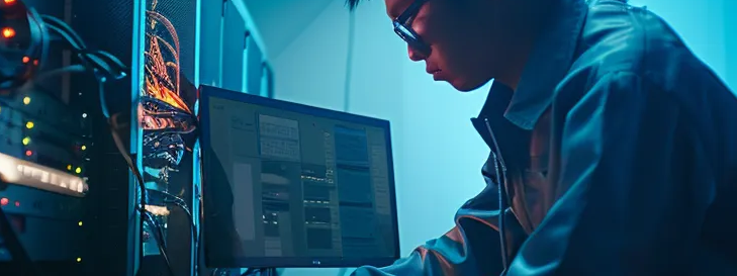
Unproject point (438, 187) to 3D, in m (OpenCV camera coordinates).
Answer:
(0.28, 0.20, 3.92)

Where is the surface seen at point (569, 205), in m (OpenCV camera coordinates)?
(0.18, 0.06, 0.88)

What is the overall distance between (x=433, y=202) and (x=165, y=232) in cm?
226

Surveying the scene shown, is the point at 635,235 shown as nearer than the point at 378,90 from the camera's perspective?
Yes

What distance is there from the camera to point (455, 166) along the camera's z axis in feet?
12.9

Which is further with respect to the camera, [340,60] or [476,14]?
[340,60]

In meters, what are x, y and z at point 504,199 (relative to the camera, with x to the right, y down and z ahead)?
(0.19, 0.09, 1.36)

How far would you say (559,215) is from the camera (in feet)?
2.90

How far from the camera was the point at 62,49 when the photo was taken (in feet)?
3.89

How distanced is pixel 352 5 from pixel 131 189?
42cm

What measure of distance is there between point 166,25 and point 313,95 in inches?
93.2

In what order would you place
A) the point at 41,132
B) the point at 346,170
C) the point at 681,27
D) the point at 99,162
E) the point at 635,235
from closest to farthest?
the point at 635,235 → the point at 41,132 → the point at 99,162 → the point at 346,170 → the point at 681,27

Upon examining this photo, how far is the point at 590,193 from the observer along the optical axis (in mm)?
875

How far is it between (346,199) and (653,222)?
37.9 inches

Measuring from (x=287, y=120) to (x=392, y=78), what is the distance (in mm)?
2353

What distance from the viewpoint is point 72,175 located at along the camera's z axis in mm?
1243

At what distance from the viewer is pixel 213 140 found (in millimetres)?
1495

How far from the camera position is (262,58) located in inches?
141

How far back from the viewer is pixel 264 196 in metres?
1.59

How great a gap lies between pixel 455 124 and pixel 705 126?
9.74ft

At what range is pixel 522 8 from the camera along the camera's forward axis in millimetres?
1266

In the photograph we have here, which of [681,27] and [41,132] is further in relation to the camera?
[681,27]

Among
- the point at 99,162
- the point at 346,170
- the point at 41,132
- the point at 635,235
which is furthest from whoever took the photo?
the point at 346,170
